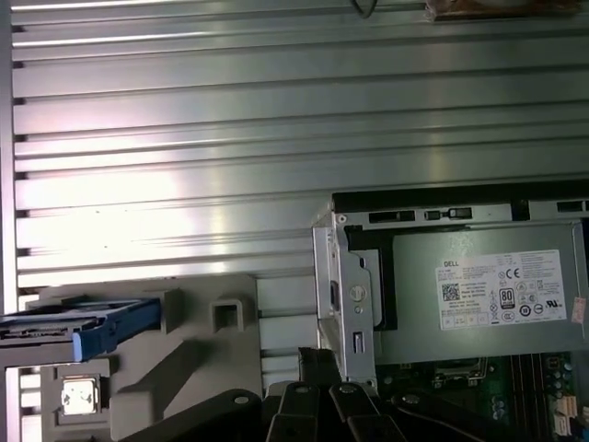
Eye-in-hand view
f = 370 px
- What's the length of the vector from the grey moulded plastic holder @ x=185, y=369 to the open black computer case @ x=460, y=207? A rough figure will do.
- About 259 mm apart.
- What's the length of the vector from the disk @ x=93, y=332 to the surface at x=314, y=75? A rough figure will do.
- About 311 mm apart.
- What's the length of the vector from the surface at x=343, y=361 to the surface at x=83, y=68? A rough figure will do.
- About 390 mm apart.
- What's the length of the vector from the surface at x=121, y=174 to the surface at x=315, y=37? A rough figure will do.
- About 249 mm apart.
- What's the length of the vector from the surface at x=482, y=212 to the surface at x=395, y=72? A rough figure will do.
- About 234 mm apart.
